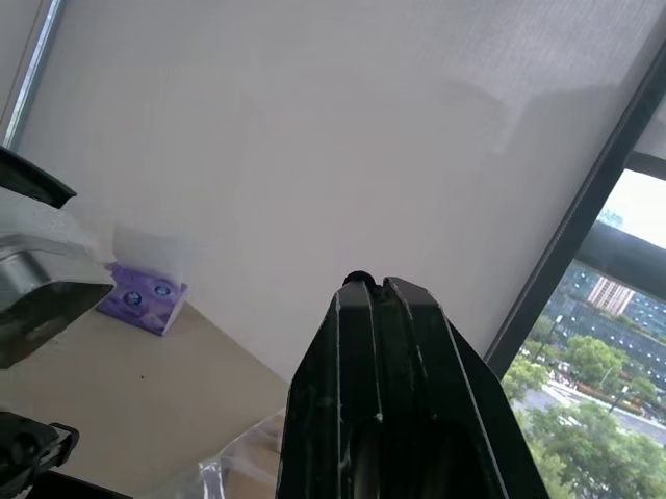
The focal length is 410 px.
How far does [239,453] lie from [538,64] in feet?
2.357

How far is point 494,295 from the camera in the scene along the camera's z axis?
0.743 metres

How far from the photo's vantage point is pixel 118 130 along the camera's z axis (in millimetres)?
823

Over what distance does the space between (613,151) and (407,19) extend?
0.413 meters

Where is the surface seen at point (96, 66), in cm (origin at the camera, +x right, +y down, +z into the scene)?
(-46.9, -37.0, 81.3)

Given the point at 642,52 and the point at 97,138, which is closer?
the point at 642,52

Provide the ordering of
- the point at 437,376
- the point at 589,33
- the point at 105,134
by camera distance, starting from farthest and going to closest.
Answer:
1. the point at 105,134
2. the point at 589,33
3. the point at 437,376

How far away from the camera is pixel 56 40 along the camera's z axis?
2.668 feet

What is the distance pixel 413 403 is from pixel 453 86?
72.7 centimetres

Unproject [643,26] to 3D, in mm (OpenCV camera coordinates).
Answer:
(494, -353, 645)

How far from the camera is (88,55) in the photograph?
812 millimetres

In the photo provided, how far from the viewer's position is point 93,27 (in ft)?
2.632

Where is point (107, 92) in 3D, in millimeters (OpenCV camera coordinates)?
(-448, -319, 818)

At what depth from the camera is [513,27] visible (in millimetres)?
665

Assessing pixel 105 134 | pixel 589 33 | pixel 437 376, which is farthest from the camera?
pixel 105 134

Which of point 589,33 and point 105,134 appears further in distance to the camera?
point 105,134

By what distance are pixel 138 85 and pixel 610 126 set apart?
87.0 cm

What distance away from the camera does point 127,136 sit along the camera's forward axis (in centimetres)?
82.1

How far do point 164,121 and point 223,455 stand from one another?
0.639 metres

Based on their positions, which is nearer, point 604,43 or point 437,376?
point 437,376

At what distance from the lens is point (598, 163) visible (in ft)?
2.269

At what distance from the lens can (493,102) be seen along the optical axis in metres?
0.690
